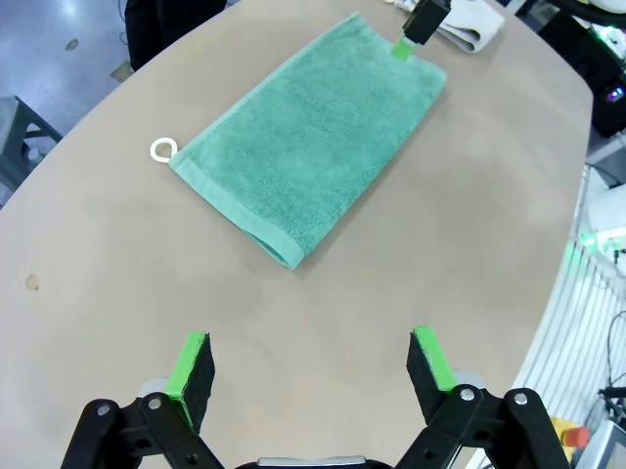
As far as I can tell, the towel at (x=313, y=132) is 382mm from the camera.
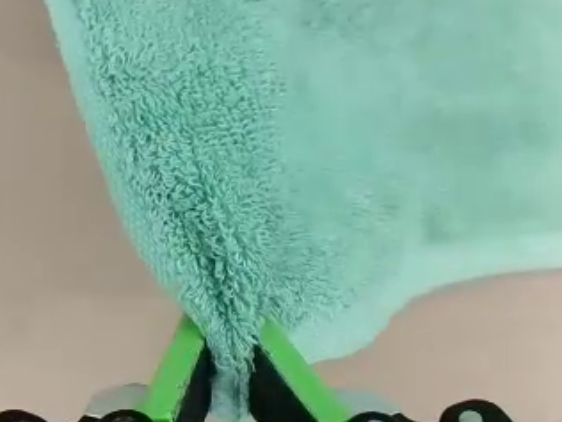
As far as I can tell, the bunched towel at (x=383, y=50) is 256mm from the camera.
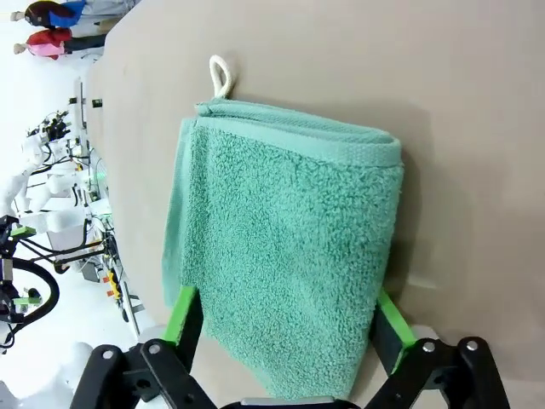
As far as I can tell, the green towel at (x=289, y=256) is 139mm from the camera.
